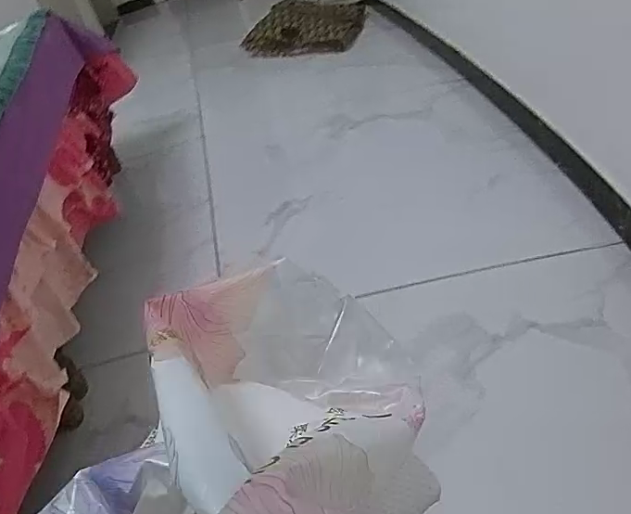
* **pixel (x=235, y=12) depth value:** 8.9 feet.
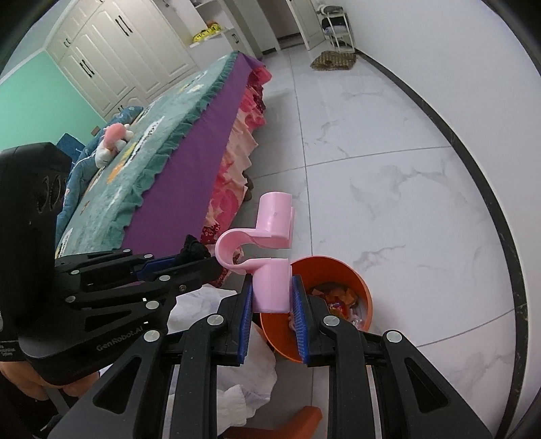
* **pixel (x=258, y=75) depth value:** 3.7 feet.
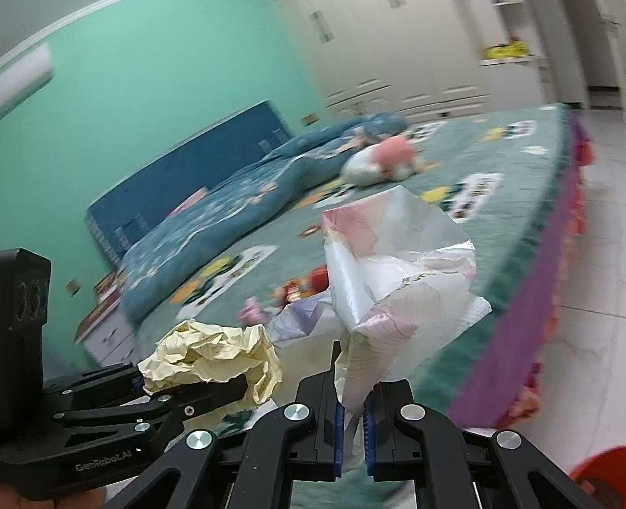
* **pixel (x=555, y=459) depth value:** 1.5 feet.
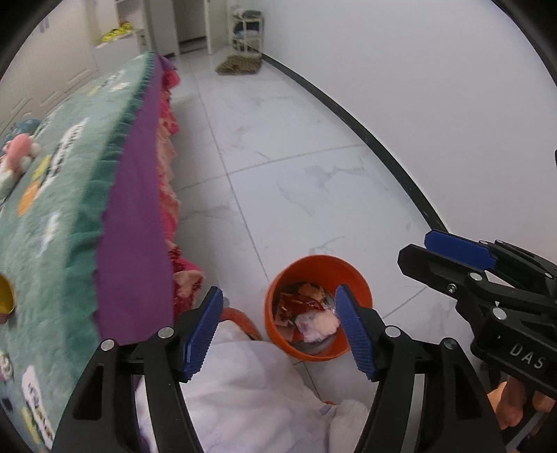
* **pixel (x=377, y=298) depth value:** 2.3 feet.
